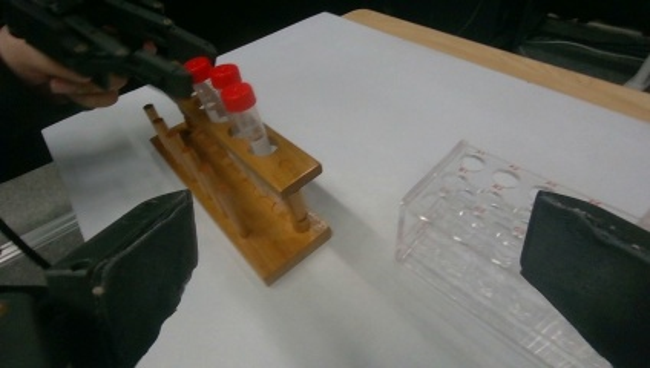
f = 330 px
<question>Depth to the spot at (595, 49), please. Reply in plain English.</question>
<answer>158 cm.</answer>
<question>Depth reading at the spot at (612, 28)? Reply in plain English.</question>
<answer>Maybe 170 cm.</answer>
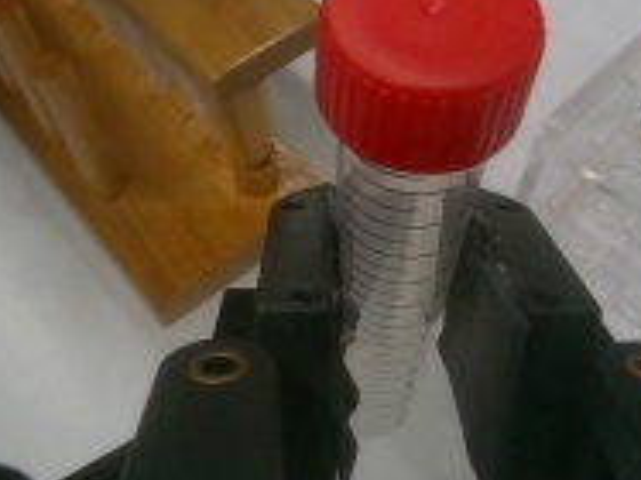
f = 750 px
<question>Depth to the spot at (11, 286), please. Reply in plain English.</question>
<answer>24 cm.</answer>
<question>Depth reading at the spot at (426, 101)? Reply in plain English.</question>
<answer>Maybe 6 cm.</answer>
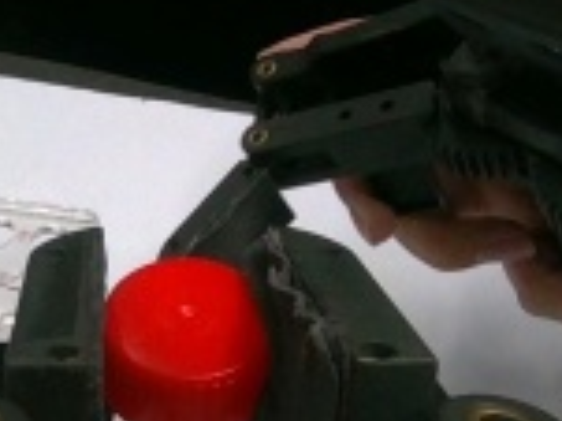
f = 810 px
<question>Depth to the spot at (42, 95), please. Reply in plain English.</question>
<answer>51 cm.</answer>
<question>Depth reading at the spot at (80, 396)? Reply in plain English.</question>
<answer>Maybe 7 cm.</answer>
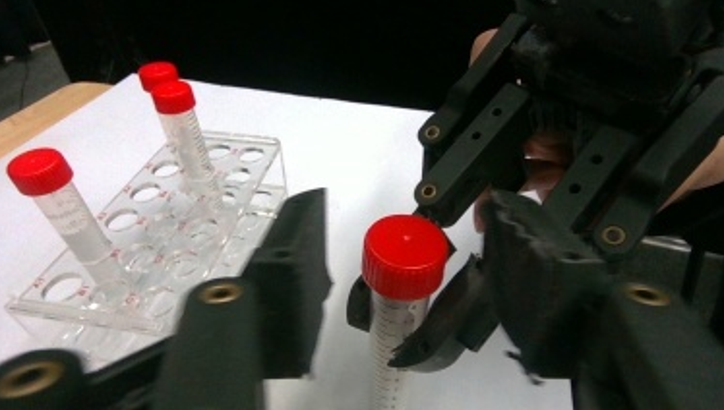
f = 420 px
<question>Depth to the spot at (477, 240), please. Reply in plain English.</question>
<answer>32 cm.</answer>
<question>Depth reading at the spot at (341, 296)? Reply in plain English.</question>
<answer>Maybe 28 cm.</answer>
